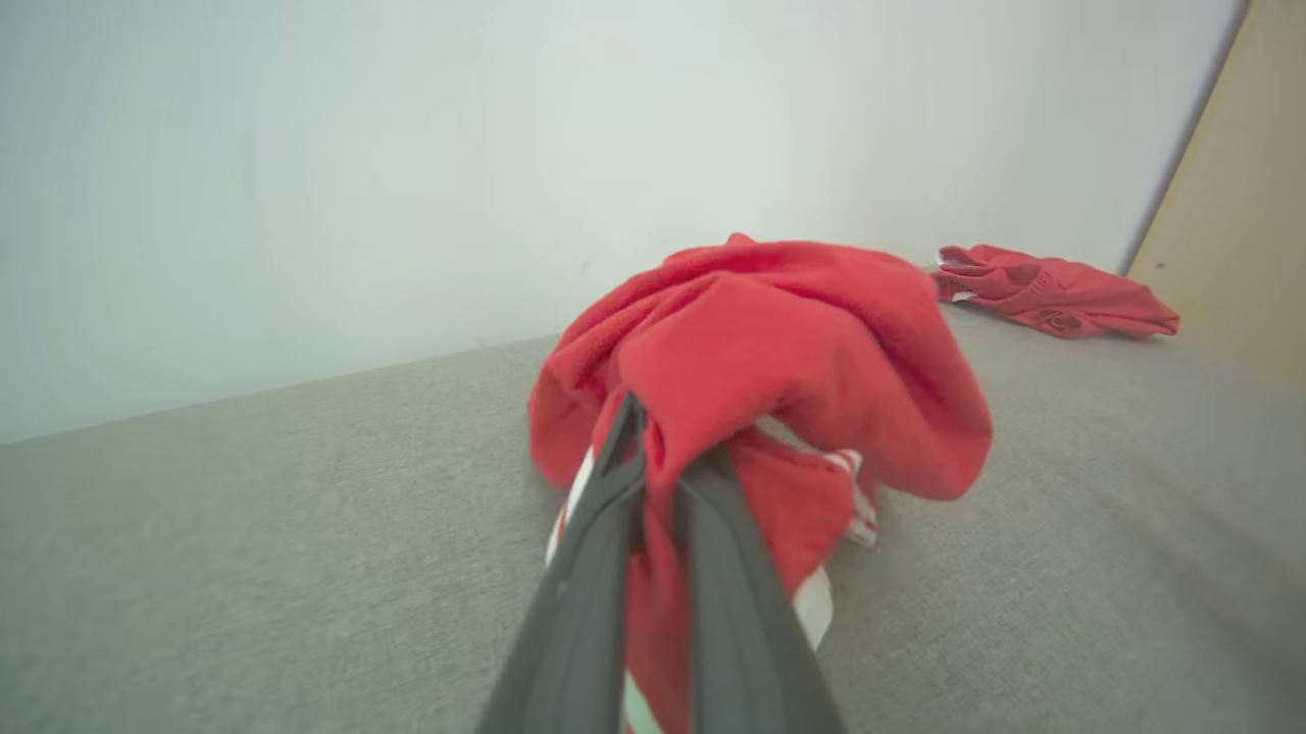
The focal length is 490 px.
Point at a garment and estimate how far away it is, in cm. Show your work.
Pixel: (1054, 294)
Endpoints: (935, 272), (1178, 322)
Size in the image = √((1178 - 935)² + (322 - 272)²) = 248 px
Real size ≈ 21.5 cm
Distance = focal length × real size / size in the image = 490 × 21.5 / 248 = 42.5 cm
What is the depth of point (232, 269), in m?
0.415
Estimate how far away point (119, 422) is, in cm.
28.4
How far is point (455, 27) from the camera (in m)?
0.404
